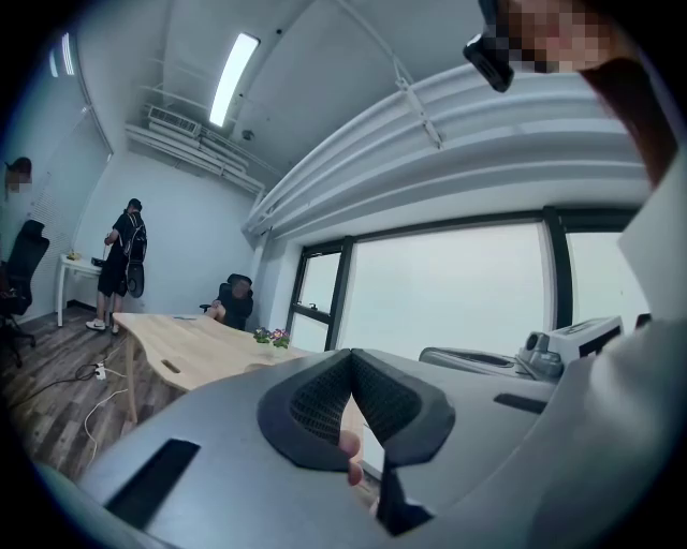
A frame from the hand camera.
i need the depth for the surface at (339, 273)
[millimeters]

1632 millimeters

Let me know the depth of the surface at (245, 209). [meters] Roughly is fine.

2.57 meters

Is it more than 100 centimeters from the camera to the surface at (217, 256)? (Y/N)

Y

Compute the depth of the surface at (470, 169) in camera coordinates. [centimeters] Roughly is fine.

73 centimeters

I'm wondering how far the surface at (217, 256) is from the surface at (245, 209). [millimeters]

986 millimeters

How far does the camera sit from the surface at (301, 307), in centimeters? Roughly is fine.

200 centimeters

